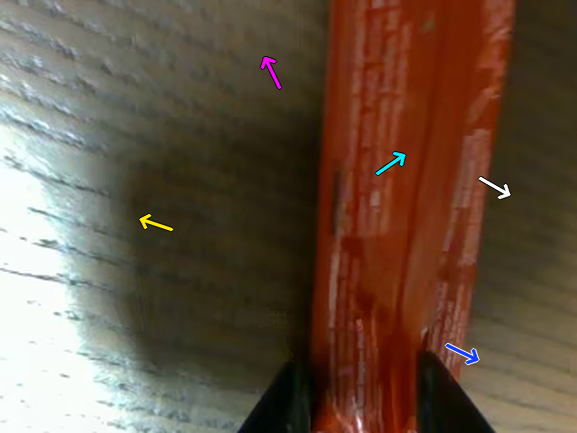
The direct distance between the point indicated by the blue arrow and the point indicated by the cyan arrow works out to 48mm.
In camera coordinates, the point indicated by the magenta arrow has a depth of 81mm.
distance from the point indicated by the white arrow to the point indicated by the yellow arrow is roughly 62mm
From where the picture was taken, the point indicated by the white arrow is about 94mm away.
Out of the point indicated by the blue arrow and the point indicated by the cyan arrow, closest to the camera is the point indicated by the cyan arrow.
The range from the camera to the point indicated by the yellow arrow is 86mm.
